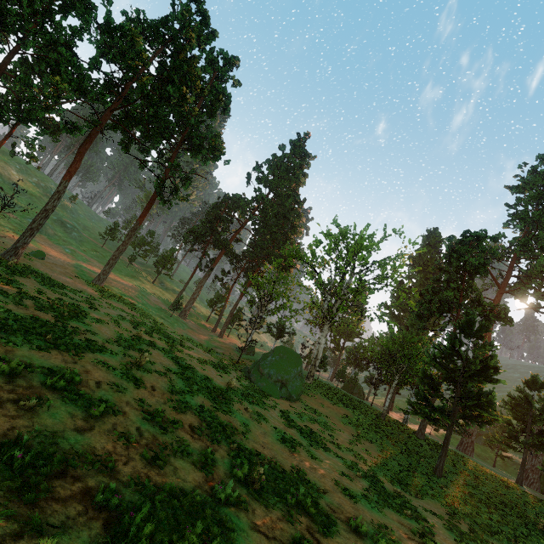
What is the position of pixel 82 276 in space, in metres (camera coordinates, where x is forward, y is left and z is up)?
(33.69, 23.42, -0.58)

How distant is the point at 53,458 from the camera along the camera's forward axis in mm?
6246

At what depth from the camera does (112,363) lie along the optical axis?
13.7 m

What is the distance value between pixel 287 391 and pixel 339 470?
40.1 feet

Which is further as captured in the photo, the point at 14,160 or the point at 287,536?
the point at 14,160

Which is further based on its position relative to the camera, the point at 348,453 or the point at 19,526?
the point at 348,453

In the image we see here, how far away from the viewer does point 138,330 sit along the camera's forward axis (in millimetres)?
23062

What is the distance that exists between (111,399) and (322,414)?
72.3 feet

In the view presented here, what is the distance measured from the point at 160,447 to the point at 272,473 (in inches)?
214

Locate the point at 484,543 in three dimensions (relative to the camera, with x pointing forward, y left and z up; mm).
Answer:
(15367, -12030, -15343)

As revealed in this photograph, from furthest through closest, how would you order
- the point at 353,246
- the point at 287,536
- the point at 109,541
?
the point at 353,246
the point at 287,536
the point at 109,541

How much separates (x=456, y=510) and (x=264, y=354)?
20678 mm

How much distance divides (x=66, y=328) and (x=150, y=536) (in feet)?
42.2

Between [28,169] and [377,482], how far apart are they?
84297 mm

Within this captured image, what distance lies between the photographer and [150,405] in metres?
11.6

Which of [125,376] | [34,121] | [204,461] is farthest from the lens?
[34,121]

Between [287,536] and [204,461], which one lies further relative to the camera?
[204,461]

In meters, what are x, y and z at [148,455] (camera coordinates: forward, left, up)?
(8.30, 3.77, -5.59)

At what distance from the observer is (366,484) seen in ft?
52.5

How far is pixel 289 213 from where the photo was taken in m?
48.0

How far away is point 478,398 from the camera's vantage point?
20.9 metres

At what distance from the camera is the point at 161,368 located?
1673 cm

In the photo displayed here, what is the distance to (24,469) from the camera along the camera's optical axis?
5688mm
